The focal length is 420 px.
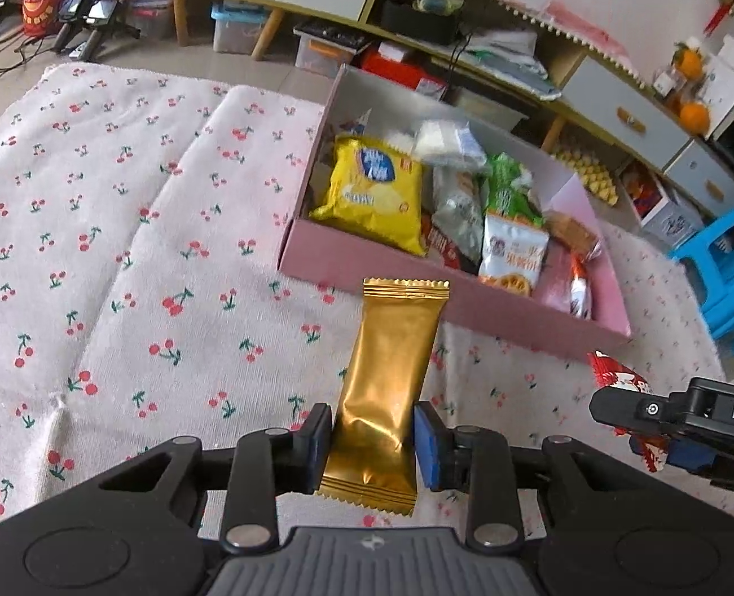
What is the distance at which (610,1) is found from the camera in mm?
871

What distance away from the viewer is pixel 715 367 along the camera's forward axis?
35.5 centimetres

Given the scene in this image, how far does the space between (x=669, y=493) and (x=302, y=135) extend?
324mm

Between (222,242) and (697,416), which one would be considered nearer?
(697,416)

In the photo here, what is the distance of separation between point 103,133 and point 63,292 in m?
0.14

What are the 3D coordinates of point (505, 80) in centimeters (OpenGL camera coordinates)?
(33.8, 54.0, -90.1)

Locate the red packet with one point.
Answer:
(617, 376)

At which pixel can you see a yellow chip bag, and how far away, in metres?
[374,191], 0.226 metres

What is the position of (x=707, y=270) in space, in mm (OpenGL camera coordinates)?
(1100, 102, -1027)

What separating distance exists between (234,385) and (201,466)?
11.0 cm

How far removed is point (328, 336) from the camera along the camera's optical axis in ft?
0.74

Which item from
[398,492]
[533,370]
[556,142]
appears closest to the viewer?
[398,492]

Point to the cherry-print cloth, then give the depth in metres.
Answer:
[92, 213], 0.215 metres

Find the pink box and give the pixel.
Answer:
(374, 269)

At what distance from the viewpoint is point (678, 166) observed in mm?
1018

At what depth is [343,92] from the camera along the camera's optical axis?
32.0 cm

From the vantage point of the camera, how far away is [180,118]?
285 mm

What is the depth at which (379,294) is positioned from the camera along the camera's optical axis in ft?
0.57

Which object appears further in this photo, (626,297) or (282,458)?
(626,297)

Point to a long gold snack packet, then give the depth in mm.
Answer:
[391, 383], 153 mm

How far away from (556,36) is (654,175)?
0.62m

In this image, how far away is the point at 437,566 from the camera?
5.2 cm
